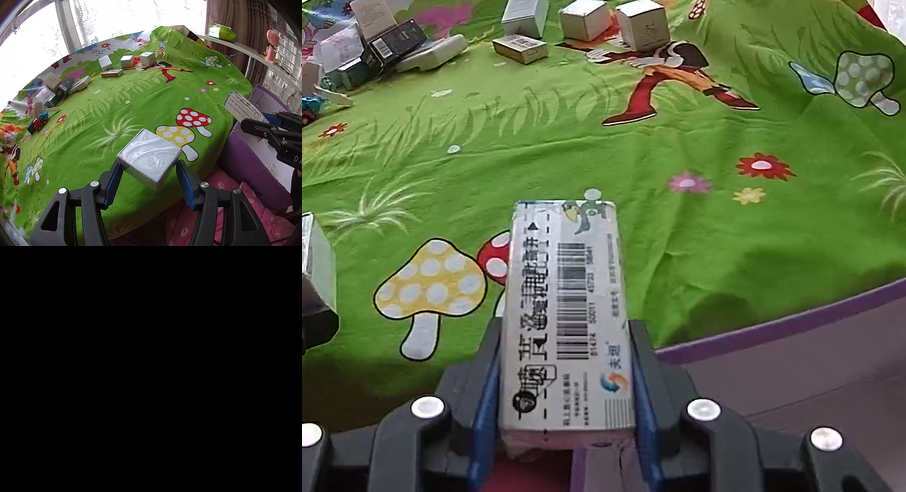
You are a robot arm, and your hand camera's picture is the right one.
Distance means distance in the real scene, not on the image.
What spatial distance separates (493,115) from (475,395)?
28.5 centimetres

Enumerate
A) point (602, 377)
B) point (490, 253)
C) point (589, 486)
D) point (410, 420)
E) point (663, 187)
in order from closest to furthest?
point (410, 420)
point (602, 377)
point (589, 486)
point (490, 253)
point (663, 187)

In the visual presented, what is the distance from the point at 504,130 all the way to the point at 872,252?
262mm

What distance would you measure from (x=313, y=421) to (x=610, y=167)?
24.3 centimetres

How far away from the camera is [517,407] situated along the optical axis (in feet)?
0.306

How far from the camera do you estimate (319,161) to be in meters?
0.312

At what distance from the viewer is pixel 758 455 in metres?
0.068

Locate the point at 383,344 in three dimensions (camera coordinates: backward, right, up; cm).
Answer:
(-18.1, -10.7, -5.0)

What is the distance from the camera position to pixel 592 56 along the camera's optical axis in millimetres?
391

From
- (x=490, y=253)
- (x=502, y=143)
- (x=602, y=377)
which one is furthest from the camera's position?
(x=502, y=143)

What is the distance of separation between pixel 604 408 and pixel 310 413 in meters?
0.201

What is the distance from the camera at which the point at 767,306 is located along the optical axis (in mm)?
173

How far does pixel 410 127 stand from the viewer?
329 mm

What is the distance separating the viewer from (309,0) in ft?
1.645

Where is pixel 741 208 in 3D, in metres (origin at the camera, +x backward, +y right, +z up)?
(-0.214, 0.074, 0.019)

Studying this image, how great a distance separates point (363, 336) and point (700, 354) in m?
0.163

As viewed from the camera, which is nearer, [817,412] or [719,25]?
[817,412]

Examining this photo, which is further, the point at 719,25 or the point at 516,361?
the point at 719,25

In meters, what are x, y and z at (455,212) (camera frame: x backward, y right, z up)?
(-0.242, -0.090, 0.020)

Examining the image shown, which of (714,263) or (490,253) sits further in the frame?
(490,253)

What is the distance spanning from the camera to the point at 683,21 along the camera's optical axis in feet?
1.303

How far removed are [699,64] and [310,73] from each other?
1.569 feet

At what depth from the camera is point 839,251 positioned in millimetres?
185
